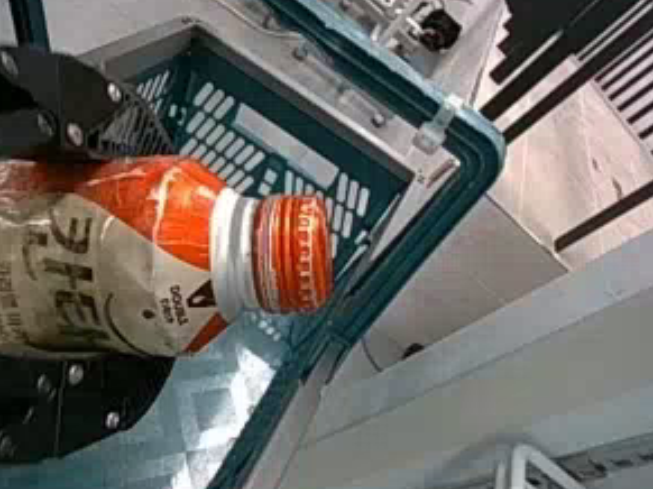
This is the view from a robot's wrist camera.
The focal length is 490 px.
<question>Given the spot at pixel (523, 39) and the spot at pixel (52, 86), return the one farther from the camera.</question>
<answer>spot at pixel (523, 39)</answer>
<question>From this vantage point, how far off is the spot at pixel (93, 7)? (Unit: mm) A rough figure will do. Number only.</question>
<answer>1413</answer>
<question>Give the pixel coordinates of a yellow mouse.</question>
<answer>not in frame</answer>
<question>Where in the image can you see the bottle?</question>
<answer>(97, 263)</answer>
